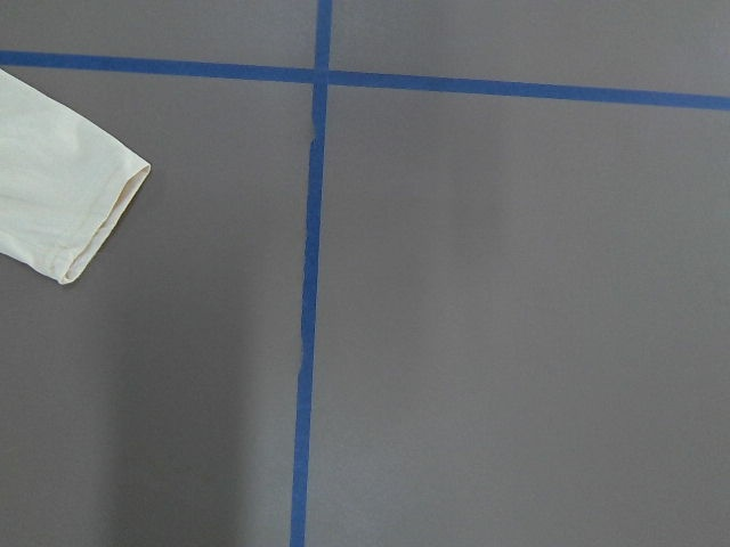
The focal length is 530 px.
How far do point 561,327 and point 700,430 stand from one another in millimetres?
126

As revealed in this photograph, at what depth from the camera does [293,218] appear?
36.4cm

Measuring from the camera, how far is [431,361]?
367mm

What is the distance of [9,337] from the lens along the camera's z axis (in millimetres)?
353

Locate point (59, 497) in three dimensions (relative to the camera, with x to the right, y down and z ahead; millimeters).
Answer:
(-205, 151, 351)

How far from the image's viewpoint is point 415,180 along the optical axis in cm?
37.0

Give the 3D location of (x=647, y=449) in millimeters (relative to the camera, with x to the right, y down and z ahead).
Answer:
(199, 126, 374)

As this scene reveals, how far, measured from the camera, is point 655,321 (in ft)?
1.24

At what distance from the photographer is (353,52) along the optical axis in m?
0.37

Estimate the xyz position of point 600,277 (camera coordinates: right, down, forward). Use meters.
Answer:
(0.166, 0.004, 0.375)

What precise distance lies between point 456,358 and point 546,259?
3.74 inches

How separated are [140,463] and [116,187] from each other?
18.6cm

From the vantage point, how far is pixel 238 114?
36.4 centimetres

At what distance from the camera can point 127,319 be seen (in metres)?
0.36

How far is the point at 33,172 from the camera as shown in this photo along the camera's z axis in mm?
354

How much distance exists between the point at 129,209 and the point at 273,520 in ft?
0.77

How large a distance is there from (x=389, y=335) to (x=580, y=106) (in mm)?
213

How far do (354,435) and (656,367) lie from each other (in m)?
0.22
